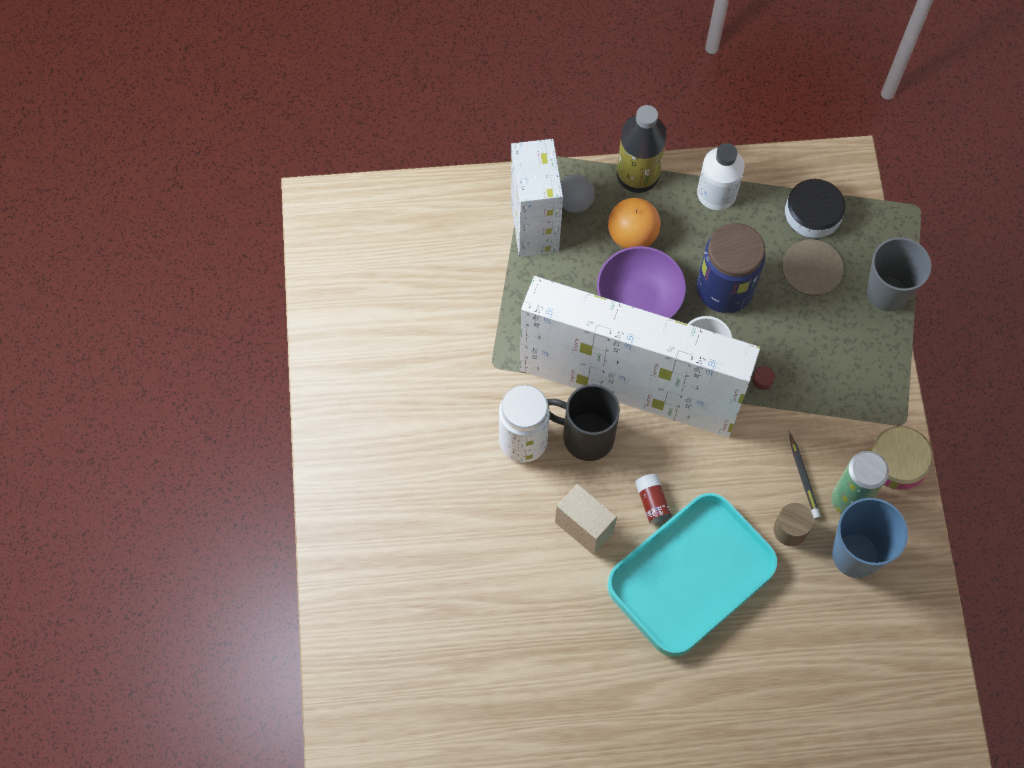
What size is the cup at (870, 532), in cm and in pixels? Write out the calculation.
Real size ≈ 10.5 cm
Edges: (833, 555), (901, 514)
Size in pixels = √((901 - 833)² + (555 - 514)²) = 79 px
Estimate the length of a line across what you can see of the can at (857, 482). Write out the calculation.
Real size ≈ 5.3 cm
Edges: (843, 473), (876, 495)
Size in pixels = √((876 - 843)² + (495 - 473)²) = 40 px
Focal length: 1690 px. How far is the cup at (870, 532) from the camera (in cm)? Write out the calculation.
Distance from the camera = focal length · real size / size in pixels = 1690 · 10.5 / 79 = 224.6 cm
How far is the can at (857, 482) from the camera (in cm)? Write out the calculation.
Distance from the camera = focal length · real size / size in pixels = 1690 · 5.3 / 40 = 223.9 cm
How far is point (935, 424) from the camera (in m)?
3.264
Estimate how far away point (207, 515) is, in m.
3.186
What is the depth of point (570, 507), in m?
2.261
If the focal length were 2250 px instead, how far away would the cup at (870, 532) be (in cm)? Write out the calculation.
Distance from the camera = focal length · real size / size in pixels = 2250 · 10.5 / 79 = 299.1 cm
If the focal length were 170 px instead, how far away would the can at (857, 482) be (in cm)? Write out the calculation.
Distance from the camera = focal length · real size / size in pixels = 170 · 5.3 / 40 = 22.5 cm
